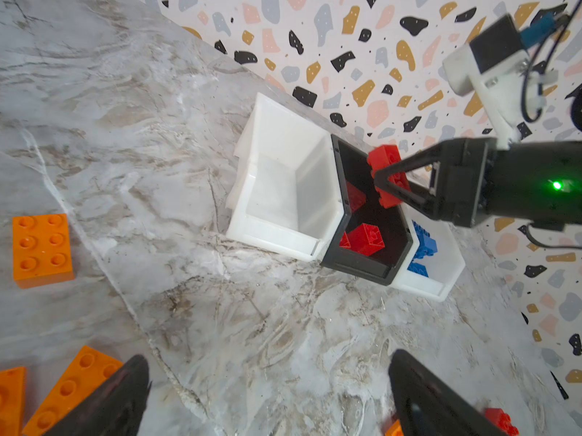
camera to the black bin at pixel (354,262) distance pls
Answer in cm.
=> approx. 32.2 centimetres
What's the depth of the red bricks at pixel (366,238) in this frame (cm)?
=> approx. 35.6 centimetres
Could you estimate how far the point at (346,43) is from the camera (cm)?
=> approx. 50.4 centimetres
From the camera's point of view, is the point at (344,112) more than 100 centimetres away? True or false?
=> false
